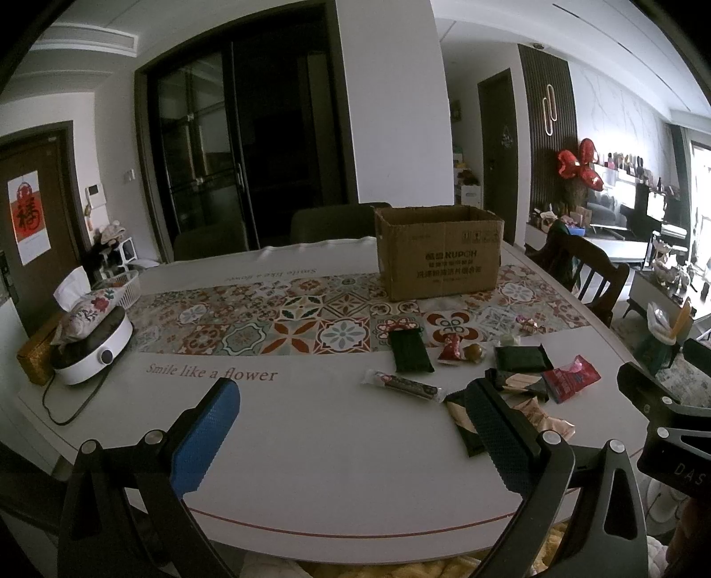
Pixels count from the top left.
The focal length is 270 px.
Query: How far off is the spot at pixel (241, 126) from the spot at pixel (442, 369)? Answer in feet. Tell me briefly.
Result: Around 6.1 feet.
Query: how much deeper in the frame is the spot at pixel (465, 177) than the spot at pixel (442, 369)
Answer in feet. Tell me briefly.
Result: I'd say 10.1 feet.
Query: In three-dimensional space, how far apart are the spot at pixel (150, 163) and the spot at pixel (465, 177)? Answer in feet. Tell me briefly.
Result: ~12.5 feet
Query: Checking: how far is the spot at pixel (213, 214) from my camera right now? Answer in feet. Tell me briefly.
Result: 5.6 feet or so.
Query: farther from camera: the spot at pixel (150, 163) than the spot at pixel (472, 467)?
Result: yes
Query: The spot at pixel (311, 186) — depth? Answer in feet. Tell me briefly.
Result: Somewhere near 5.4 feet.
